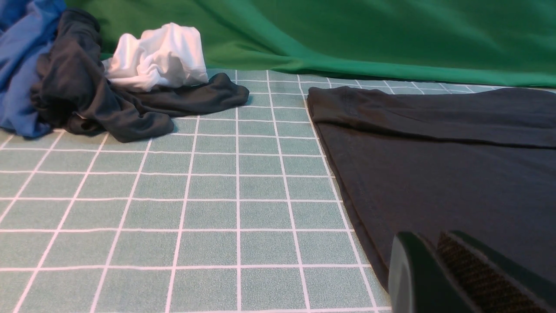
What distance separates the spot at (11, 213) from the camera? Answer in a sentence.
Seen from the camera, the spot at (11, 213) lies at a depth of 325 mm.
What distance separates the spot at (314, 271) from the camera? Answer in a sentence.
Seen from the camera, the spot at (314, 271) lies at a depth of 301 mm.
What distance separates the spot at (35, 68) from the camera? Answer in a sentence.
Seen from the camera, the spot at (35, 68) lies at a depth of 428 mm.
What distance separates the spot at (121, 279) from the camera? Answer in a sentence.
Seen from the camera, the spot at (121, 279) lies at a depth of 281 mm.
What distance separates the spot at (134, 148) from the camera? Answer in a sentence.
Seen from the camera, the spot at (134, 148) lies at a depth of 419 mm.
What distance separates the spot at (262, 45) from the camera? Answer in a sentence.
Seen from the camera, the spot at (262, 45) lies at a depth of 610 mm.
